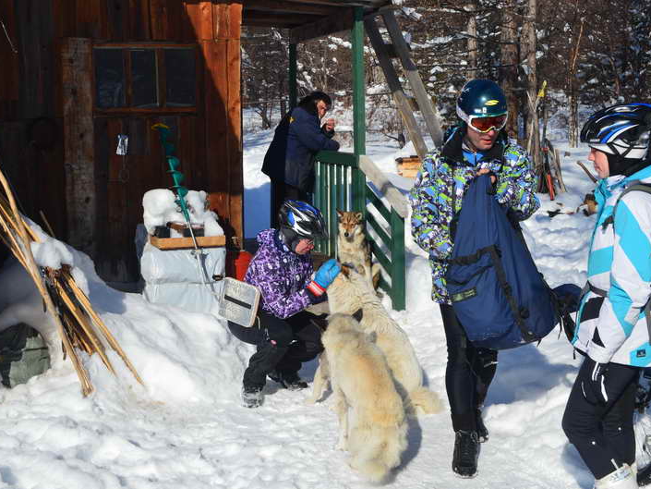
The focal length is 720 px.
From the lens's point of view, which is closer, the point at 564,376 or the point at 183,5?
the point at 564,376

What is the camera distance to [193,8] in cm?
706

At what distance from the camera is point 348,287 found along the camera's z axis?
16.8ft

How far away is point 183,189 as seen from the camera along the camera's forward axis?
6.74 m

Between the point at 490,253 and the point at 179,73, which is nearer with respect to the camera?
the point at 490,253

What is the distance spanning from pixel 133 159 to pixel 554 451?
4766 millimetres

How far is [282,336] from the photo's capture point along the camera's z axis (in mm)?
5191

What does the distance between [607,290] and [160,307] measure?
158 inches

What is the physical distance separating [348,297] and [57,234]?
3.39 m

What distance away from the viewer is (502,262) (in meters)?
3.74

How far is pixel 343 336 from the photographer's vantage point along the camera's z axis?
429cm

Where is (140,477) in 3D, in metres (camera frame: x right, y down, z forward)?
(-1.02, 1.28, 3.95)

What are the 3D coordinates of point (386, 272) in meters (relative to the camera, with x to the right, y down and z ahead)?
(0.67, 0.30, 7.88)

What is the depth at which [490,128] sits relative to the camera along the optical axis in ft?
12.7

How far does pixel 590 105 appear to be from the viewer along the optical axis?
37.2 metres

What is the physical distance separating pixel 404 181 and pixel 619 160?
10.4m

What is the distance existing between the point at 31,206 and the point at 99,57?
1.57 metres

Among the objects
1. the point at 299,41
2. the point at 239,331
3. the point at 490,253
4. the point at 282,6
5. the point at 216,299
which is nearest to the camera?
the point at 490,253

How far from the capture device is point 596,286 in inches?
123

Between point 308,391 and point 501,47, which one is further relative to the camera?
point 501,47

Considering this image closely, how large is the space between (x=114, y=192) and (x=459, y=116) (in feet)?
13.8

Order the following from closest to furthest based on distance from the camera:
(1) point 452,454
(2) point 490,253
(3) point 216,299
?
(2) point 490,253
(1) point 452,454
(3) point 216,299

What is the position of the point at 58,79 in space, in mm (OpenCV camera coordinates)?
(-2542, -1574, 6812)
